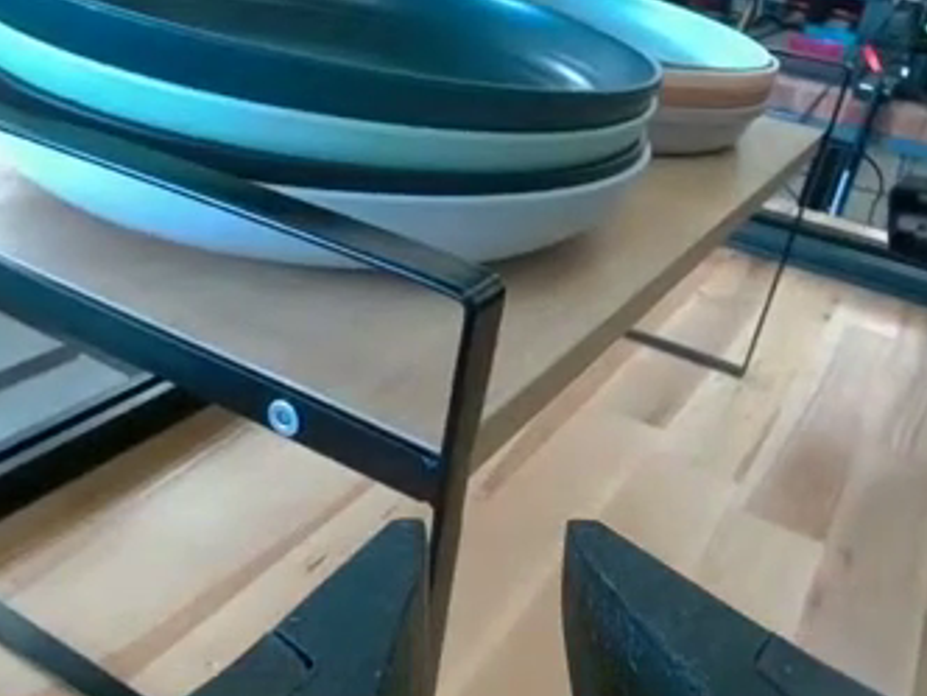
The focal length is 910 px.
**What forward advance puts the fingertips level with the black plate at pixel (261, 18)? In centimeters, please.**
24.1 cm

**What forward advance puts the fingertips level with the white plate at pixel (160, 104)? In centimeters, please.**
8.9 cm

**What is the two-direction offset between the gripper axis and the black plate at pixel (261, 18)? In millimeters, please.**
68 mm left, 74 mm up

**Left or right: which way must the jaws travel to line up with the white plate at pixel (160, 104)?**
left

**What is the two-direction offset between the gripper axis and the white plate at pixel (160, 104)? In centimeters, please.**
6.2 cm left, 5.0 cm up

